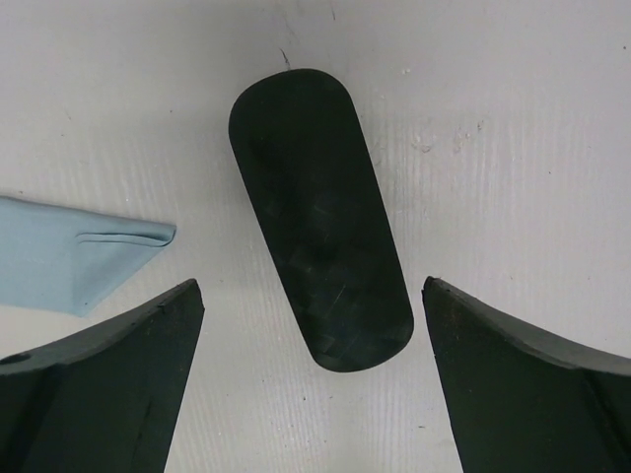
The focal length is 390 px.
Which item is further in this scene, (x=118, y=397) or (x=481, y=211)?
(x=481, y=211)

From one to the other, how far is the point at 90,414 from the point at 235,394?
0.610 feet

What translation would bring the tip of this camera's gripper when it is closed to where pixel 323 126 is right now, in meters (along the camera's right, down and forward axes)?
(0.005, -0.070, 0.025)

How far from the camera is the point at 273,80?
175 millimetres

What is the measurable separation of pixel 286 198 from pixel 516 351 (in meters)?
0.12

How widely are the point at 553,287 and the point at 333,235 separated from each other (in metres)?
0.14

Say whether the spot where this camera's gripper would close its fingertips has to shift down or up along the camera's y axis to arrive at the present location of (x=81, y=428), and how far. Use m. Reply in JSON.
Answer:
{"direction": "down", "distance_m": 0.018}

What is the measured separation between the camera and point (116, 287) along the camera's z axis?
0.738ft

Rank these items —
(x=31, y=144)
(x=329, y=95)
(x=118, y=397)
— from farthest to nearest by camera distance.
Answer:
(x=31, y=144) > (x=329, y=95) > (x=118, y=397)

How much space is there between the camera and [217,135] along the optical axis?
20.2 cm

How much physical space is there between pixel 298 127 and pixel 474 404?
0.13 meters

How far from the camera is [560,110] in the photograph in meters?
0.20

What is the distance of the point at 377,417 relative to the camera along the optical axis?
0.837 ft

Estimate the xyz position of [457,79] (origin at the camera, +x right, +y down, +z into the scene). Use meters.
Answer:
(0.072, -0.083, 0.195)

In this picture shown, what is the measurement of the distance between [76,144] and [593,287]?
0.30m

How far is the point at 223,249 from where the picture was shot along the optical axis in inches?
8.66

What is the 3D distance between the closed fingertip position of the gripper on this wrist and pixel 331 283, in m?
0.04

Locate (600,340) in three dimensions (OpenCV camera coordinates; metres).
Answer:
(0.179, 0.062, 0.239)

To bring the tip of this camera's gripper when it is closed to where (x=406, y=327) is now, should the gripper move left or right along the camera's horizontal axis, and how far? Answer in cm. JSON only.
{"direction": "right", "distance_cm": 5.0}

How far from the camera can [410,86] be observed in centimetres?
19.6

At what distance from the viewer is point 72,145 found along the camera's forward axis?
0.664ft

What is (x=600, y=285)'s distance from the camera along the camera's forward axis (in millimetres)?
228

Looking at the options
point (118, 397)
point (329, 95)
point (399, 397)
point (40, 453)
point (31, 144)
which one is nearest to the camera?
point (40, 453)

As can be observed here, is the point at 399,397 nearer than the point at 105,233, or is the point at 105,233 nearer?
the point at 105,233

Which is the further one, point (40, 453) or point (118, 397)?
point (118, 397)

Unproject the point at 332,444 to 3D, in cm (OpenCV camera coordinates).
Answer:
(1.1, 13.9, 26.2)

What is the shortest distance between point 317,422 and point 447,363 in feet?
0.53
